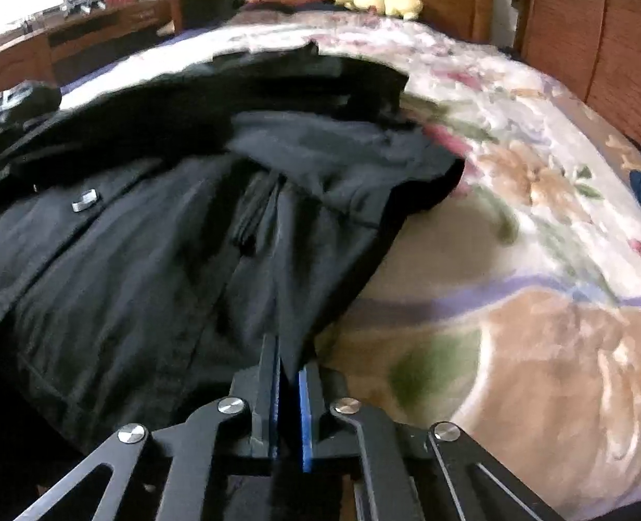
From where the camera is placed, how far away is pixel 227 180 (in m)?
0.20

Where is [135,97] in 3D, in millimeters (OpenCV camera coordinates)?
(-157, -144, 231)

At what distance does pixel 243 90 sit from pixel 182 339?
23.6 cm

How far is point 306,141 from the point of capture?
22.4 cm

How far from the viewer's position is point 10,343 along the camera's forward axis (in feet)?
0.39

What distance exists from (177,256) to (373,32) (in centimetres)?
142.2

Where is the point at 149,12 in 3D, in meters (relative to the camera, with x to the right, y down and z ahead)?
(-0.902, -1.409, 1.288)

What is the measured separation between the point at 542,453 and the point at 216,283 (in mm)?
179

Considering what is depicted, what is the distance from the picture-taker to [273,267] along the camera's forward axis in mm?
156

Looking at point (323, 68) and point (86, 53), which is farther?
point (86, 53)

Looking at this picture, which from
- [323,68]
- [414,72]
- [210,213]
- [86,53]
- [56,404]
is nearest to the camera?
[56,404]

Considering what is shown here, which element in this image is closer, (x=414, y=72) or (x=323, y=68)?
(x=323, y=68)

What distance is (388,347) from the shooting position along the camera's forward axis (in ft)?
0.50

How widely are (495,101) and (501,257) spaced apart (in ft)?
1.56

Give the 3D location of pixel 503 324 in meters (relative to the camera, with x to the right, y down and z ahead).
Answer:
(0.101, 0.034, 0.160)

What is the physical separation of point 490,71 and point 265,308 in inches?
37.12

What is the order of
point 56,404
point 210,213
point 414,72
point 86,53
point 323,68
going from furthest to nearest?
point 86,53 > point 414,72 > point 323,68 > point 210,213 > point 56,404

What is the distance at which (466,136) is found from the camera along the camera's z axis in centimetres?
35.9

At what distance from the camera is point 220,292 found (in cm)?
15.2

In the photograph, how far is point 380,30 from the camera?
3.955 ft

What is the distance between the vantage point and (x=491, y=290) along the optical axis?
18.0 centimetres

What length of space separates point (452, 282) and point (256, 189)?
0.431ft

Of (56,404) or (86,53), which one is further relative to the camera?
(86,53)
